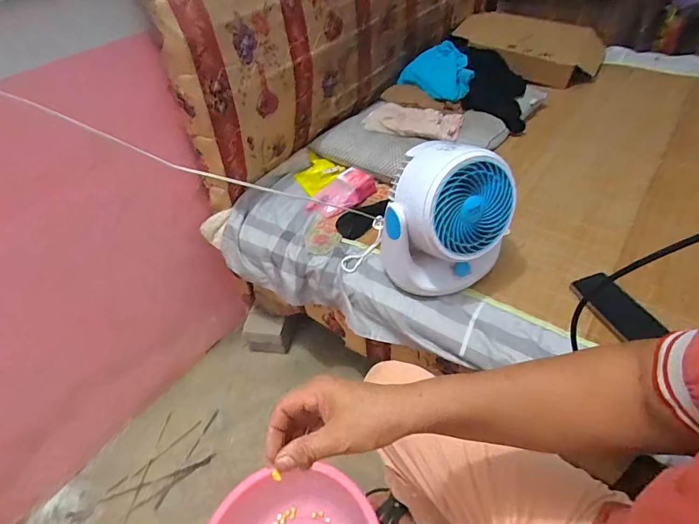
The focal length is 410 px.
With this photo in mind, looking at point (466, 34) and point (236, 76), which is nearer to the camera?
point (236, 76)

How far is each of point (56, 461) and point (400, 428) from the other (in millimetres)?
1002

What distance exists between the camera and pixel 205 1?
74.9 centimetres

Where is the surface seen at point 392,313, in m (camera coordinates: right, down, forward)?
(0.081, 0.098, 0.787)

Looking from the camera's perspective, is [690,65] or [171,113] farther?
[690,65]

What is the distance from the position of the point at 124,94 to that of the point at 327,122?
551 mm

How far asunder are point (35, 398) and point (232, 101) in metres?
0.746

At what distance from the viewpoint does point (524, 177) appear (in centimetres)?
104.3

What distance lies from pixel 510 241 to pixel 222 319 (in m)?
0.794

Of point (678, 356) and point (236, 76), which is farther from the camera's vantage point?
point (236, 76)

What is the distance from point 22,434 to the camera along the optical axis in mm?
874

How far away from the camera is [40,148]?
0.678 metres

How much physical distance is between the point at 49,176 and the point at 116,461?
685 millimetres

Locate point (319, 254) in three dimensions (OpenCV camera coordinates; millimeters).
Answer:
(-65, -16, 886)

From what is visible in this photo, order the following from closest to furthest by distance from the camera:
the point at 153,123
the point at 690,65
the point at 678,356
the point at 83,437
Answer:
the point at 678,356 → the point at 153,123 → the point at 83,437 → the point at 690,65

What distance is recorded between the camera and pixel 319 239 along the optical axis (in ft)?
3.007

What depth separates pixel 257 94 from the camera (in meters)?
0.884

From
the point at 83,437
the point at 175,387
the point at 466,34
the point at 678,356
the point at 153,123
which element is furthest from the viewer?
the point at 466,34

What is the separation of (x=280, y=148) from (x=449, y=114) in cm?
46.5

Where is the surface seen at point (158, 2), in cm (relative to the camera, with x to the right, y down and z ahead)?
(-32.2, -43.7, 69.7)

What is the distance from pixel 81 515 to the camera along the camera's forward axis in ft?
2.981

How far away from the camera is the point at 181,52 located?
0.746 m

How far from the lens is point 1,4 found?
56.7cm
